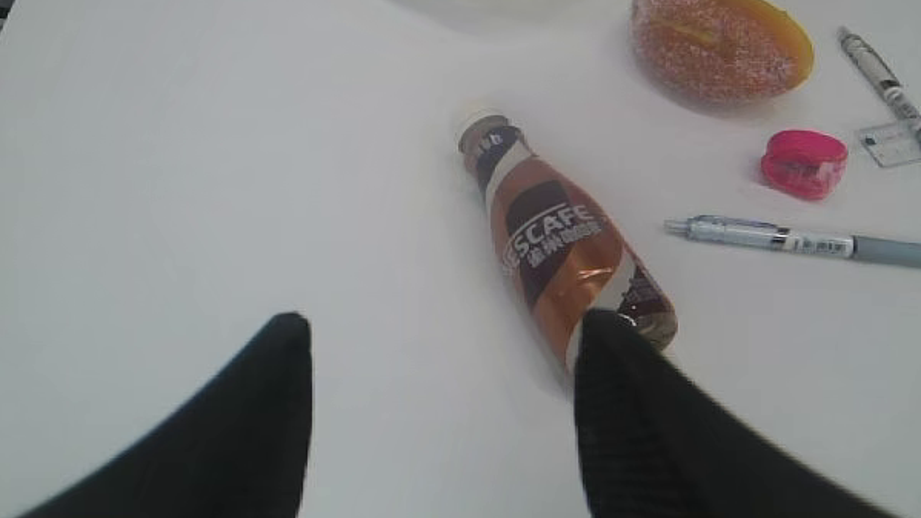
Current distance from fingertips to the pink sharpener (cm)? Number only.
35.6

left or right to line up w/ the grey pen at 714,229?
right

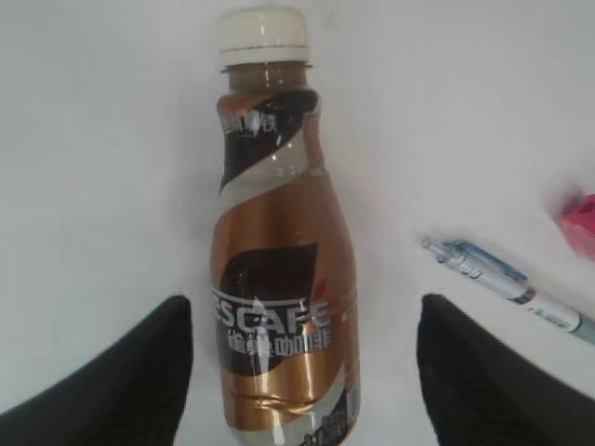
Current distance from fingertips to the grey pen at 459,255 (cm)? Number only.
12.1

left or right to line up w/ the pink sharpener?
right

